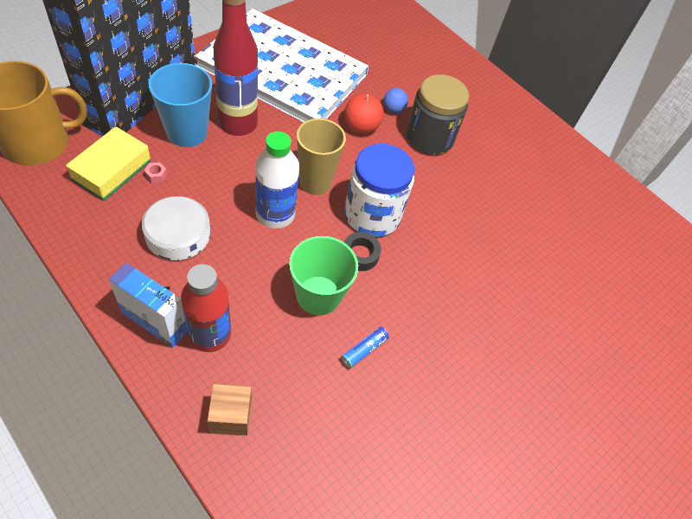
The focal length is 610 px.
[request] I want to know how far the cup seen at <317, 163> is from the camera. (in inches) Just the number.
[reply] 32.3
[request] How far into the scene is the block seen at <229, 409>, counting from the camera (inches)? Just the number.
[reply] 26.0
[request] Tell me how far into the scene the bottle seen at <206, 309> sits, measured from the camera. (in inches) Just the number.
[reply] 25.8
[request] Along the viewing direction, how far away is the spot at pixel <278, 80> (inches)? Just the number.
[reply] 38.5
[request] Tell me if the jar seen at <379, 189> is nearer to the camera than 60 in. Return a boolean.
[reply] True
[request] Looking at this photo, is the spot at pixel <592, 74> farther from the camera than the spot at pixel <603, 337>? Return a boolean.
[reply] True
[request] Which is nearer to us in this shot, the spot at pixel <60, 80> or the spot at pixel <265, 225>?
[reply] spot at pixel <265, 225>
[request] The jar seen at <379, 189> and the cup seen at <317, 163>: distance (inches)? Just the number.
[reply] 4.0
